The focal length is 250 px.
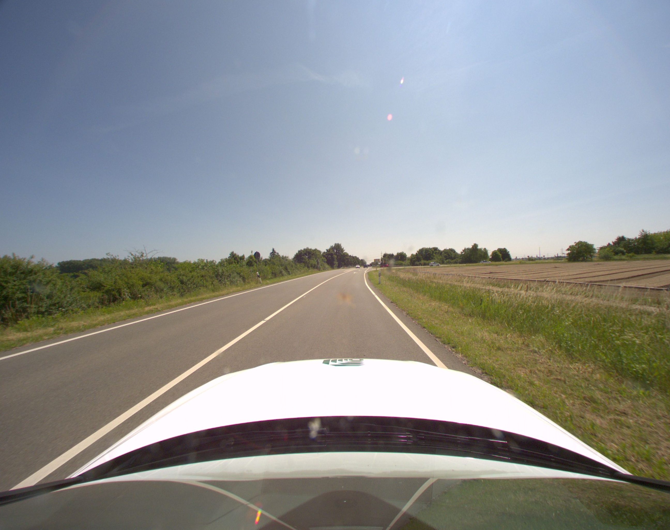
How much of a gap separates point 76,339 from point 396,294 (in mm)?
11373

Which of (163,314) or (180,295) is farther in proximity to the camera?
(180,295)

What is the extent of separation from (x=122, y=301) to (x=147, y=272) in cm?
511

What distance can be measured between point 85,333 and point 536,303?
10.7 m

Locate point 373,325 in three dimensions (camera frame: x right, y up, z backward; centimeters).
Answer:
(84, -152, -616)

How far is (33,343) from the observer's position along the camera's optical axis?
203 inches

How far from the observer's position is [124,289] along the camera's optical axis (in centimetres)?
1069

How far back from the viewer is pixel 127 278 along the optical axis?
38.1 ft

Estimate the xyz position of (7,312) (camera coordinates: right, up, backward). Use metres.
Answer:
(-9.97, -1.46, -7.52)

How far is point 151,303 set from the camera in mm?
10490

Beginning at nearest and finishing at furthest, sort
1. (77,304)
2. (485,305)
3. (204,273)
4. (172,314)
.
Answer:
1. (485,305)
2. (172,314)
3. (77,304)
4. (204,273)

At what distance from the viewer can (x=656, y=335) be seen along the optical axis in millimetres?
3682

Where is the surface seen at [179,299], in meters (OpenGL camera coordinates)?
(-7.82, -1.73, -12.20)

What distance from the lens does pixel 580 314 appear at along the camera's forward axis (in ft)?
16.7

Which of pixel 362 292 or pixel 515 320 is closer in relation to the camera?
pixel 515 320

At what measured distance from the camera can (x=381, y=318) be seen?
22.9ft

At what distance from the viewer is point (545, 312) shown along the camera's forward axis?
233 inches

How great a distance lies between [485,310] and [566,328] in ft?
8.16

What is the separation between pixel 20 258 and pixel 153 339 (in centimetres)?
718

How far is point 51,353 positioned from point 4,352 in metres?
1.18

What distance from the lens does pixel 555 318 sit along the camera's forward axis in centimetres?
524

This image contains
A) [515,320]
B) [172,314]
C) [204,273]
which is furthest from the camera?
[204,273]

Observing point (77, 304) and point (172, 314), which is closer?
point (172, 314)
